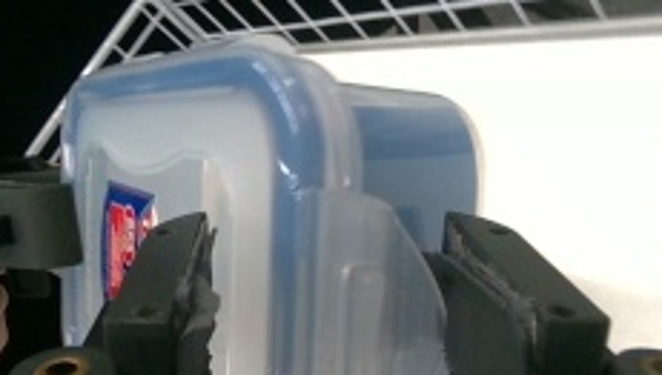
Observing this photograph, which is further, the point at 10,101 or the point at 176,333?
the point at 10,101

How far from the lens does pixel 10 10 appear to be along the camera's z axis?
0.946 m

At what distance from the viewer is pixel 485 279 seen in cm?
8.5

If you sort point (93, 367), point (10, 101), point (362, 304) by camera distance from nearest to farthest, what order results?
point (93, 367)
point (362, 304)
point (10, 101)

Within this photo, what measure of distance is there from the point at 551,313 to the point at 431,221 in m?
0.044

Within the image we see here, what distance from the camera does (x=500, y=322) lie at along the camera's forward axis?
78mm

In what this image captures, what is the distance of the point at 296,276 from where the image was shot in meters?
0.079

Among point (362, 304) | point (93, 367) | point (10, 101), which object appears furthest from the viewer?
point (10, 101)

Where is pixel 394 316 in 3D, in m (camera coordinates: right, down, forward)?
(0.009, 0.018, 0.089)

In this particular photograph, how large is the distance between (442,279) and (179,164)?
51 millimetres

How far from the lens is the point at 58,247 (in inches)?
6.69

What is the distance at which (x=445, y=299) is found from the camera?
95 millimetres

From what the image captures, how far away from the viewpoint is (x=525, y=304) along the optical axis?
74 millimetres

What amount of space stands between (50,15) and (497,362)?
1.062 meters

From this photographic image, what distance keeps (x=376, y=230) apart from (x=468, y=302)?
16 mm

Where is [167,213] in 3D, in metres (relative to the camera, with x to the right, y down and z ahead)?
(-0.033, 0.005, 0.122)

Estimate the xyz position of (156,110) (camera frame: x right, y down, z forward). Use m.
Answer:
(-0.035, -0.015, 0.124)

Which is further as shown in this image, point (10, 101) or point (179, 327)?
point (10, 101)

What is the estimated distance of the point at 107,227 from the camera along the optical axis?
0.166 meters

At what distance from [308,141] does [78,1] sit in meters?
1.053

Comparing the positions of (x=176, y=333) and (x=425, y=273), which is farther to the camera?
(x=425, y=273)

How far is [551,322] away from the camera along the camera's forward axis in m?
0.070
